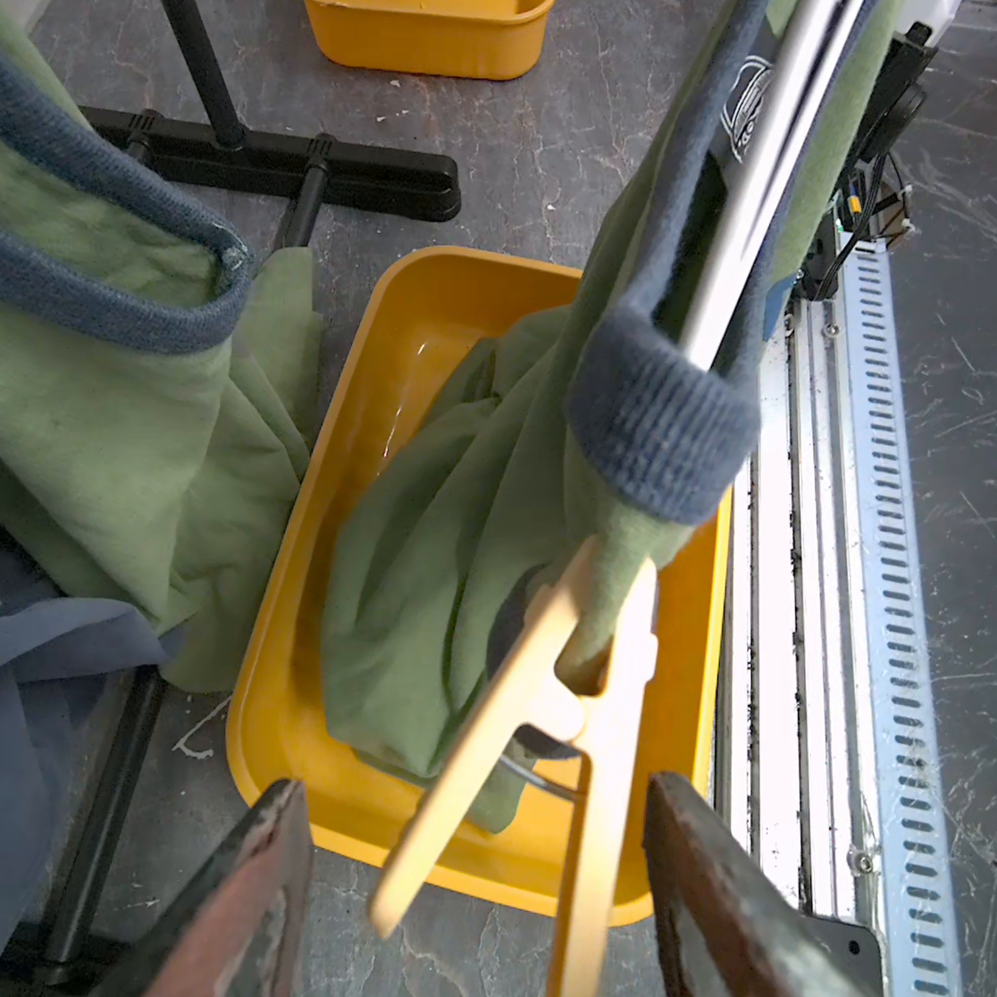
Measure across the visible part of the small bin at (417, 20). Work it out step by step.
Physical span: about 21.8 cm
Opposite edges: (310, 22), (546, 22)
Span in the image = 546 - 310 = 236 px
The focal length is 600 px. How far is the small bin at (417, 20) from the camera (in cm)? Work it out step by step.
Depth = focal length * physical span / span in the image = 600 * 21.8 / 236 = 55.4 cm
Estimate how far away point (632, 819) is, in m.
0.337
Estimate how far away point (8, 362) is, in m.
0.146
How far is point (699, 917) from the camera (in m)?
0.070
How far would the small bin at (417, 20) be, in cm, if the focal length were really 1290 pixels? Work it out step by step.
Depth = focal length * physical span / span in the image = 1290 * 21.8 / 236 = 119.2 cm
